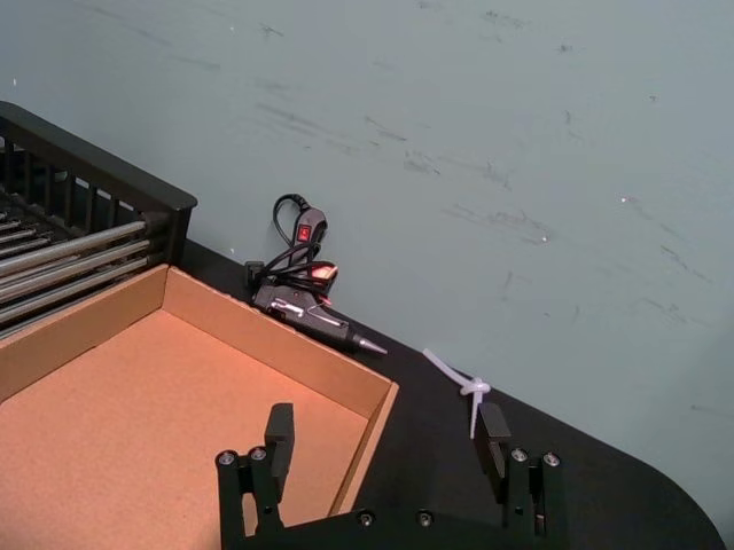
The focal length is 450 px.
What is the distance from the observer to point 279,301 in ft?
1.268

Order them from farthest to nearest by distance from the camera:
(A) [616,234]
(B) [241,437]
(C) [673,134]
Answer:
(A) [616,234] → (C) [673,134] → (B) [241,437]

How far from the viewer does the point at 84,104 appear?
45.7 centimetres

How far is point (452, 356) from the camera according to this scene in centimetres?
43.3

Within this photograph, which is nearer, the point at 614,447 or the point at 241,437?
the point at 241,437

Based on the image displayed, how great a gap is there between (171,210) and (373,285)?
188 millimetres

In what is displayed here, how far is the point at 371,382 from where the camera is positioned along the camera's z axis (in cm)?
33.0

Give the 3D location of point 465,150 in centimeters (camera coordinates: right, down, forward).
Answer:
(7.6, -10.6, 36.2)

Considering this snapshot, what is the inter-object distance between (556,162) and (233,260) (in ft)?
1.042

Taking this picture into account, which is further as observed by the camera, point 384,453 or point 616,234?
point 616,234

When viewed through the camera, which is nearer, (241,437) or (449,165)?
(241,437)

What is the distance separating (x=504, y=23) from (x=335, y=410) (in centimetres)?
30.9

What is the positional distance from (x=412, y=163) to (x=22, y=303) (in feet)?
0.936

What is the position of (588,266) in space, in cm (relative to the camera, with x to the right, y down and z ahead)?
(17.8, -1.3, 36.6)

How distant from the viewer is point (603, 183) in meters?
0.342

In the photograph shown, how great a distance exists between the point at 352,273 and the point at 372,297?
0.030m

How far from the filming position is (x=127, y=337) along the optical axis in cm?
32.4

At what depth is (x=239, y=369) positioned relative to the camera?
13.30 inches

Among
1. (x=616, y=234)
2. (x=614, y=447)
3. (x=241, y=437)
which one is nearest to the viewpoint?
(x=241, y=437)

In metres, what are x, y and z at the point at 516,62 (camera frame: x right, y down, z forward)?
(0.108, -0.162, 0.330)

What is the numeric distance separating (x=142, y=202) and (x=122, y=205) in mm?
35

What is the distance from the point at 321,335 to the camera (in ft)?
1.281

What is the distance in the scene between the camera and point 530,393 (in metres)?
0.424
